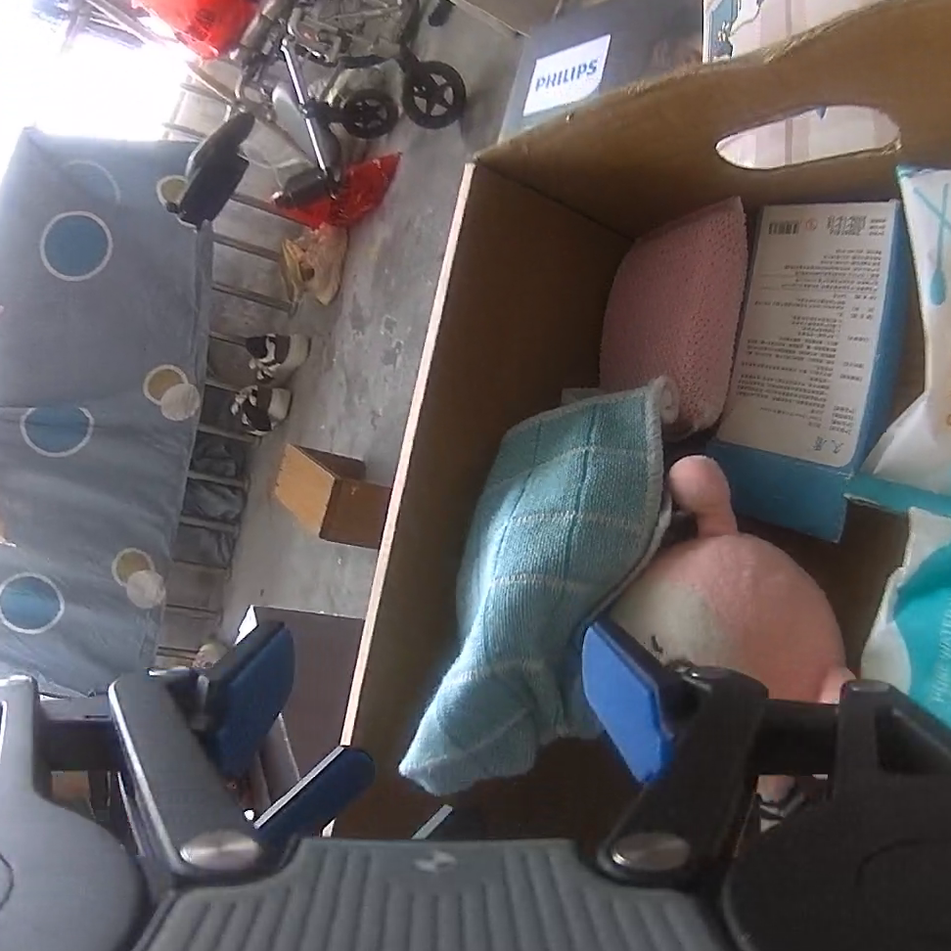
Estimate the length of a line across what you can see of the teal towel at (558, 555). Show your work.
Actual size: about 15.4 cm
Opposite edges: (487, 777), (610, 395)
Size in pixels = sqrt((610 - 487)^2 + (777 - 395)^2) = 401 px
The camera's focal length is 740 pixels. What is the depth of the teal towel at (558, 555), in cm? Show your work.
Distance from the camera = focal length * actual size / size in pixels = 740 * 15.4 / 401 = 28.4 cm
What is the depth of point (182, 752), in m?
0.071
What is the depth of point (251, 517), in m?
2.337
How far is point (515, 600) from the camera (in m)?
0.253
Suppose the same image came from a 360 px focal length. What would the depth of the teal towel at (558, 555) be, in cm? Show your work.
Distance from the camera = focal length * actual size / size in pixels = 360 * 15.4 / 401 = 13.8 cm
